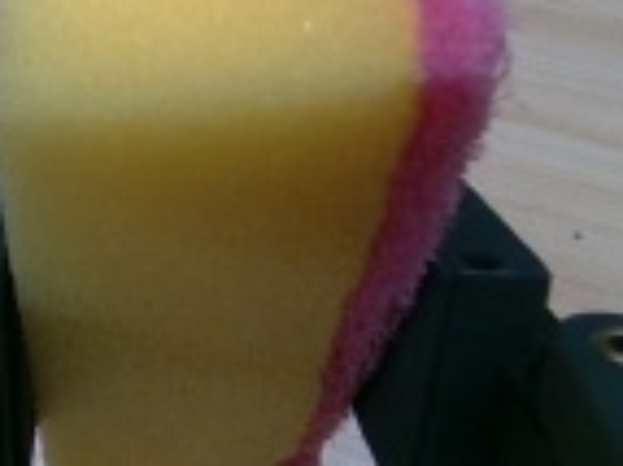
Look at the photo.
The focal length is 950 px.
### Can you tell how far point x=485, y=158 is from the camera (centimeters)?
Approximately 24.5 cm.

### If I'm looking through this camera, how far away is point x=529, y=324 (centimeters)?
Approximately 8.2 cm.

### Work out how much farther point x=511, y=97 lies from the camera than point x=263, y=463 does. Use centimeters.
Approximately 17.3 cm.

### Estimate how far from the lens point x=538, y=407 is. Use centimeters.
Approximately 8.0 cm.

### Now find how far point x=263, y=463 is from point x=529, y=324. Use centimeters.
Approximately 2.5 cm.

